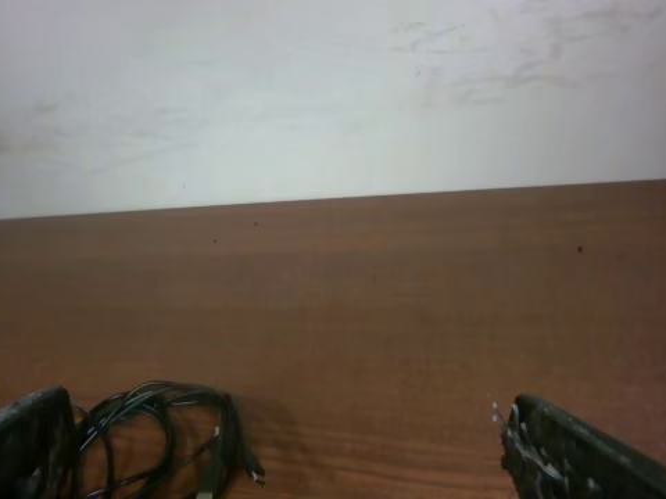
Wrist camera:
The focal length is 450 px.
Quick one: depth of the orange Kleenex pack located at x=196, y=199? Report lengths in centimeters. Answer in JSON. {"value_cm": null}
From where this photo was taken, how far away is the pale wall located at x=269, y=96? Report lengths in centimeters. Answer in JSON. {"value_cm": 58.2}
